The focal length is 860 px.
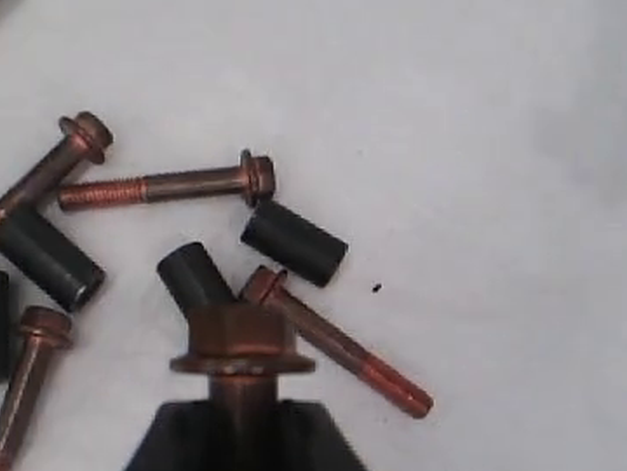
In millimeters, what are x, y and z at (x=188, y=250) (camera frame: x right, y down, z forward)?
(-42, 5, 284)

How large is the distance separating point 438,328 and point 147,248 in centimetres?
10.9

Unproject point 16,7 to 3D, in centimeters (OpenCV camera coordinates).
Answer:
(-11.1, -8.5, 31.4)

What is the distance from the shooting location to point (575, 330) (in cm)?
33.1

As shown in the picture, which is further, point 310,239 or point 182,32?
point 182,32

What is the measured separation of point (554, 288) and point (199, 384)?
0.459 feet

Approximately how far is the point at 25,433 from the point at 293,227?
0.365 feet

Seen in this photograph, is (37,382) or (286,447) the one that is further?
(37,382)

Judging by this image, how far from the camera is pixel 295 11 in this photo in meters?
0.344

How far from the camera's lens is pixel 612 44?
1.242ft

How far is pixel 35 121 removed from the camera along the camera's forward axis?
0.302 metres

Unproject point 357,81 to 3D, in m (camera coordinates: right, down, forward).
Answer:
(0.017, -0.061, 0.341)

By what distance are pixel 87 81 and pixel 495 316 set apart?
0.173 meters

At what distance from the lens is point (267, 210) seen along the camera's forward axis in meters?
0.298

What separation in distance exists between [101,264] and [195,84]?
0.079 metres

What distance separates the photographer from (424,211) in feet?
1.084

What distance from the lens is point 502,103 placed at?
0.355 meters

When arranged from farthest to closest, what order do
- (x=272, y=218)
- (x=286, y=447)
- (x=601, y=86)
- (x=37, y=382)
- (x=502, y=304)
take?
(x=601, y=86) > (x=502, y=304) > (x=272, y=218) > (x=37, y=382) > (x=286, y=447)

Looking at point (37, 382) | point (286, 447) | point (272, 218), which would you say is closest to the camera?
point (286, 447)

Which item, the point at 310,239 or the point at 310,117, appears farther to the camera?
the point at 310,117

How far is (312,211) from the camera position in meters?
0.318

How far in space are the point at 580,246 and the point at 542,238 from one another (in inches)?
0.61

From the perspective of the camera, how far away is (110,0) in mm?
325
